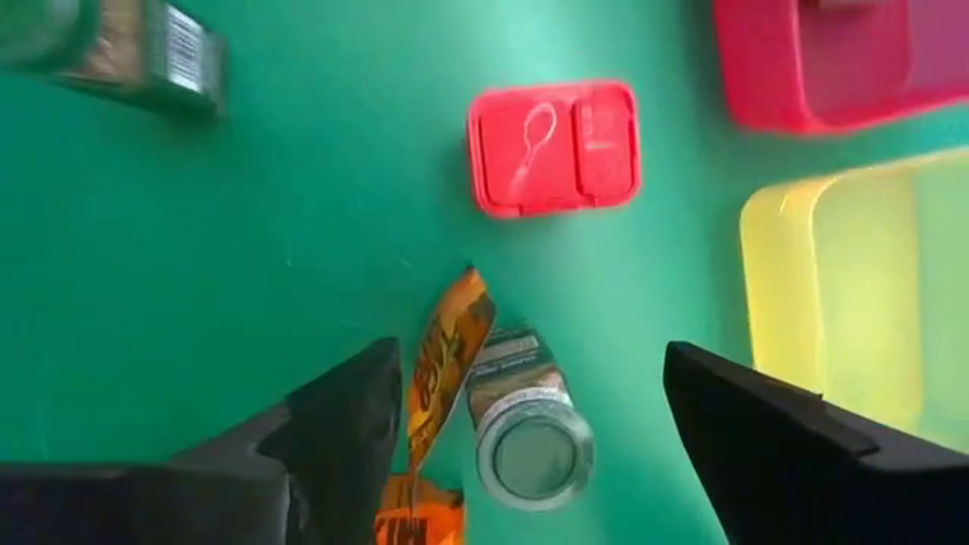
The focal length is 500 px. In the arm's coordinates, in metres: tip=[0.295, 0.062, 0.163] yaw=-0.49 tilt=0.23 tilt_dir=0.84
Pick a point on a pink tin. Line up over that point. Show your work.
Pink tin: pixel (553, 146)
Going straight down, the gripper lands at: (491, 268)
Gap right in the image ~ 0.018 m
Gap up in the image ~ 0.057 m
Image right, in the arm's axes = (cos(yaw), sin(yaw)) = (cos(-0.49), sin(-0.49)) = (0.882, -0.471)
Image up, in the arm's axes = (-sin(yaw), cos(yaw)) = (0.471, 0.882)
Move = gap right * image right + gap up * image up = 0.018 * (0.882, -0.471) + 0.057 * (0.471, 0.882) = (0.043, 0.042) m
New position = tip + move = (0.295, 0.062) + (0.043, 0.042) = (0.338, 0.104) m
Distance to move = sqrt(0.043**2 + 0.042**2) = 0.060 m
Already lined up (within 0.02 m)? 0.060 >= 0.02, so no
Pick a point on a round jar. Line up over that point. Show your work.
Round jar: pixel (526, 429)
Going straight down, the gripper lands at: (491, 268)
Gap right in the image ~ 0.006 m
Gap up in the image ~ -0.045 m
Image right, in the arm's axes = (cos(yaw), sin(yaw)) = (cos(-0.49), sin(-0.49)) = (0.882, -0.471)
Image up, in the arm's axes = (-sin(yaw), cos(yaw)) = (0.471, 0.882)
Move = gap right * image right + gap up * image up = 0.006 * (0.882, -0.471) + (-0.045) * (0.471, 0.882) = (-0.016, -0.043) m
New position = tip + move = (0.295, 0.062) + (-0.016, -0.043) = (0.279, 0.019) m
Distance to move = sqrt((-0.016)**2 + (-0.043)**2) = 0.046 m
Already lined up (within 0.02 m)? 0.046 >= 0.02, so no
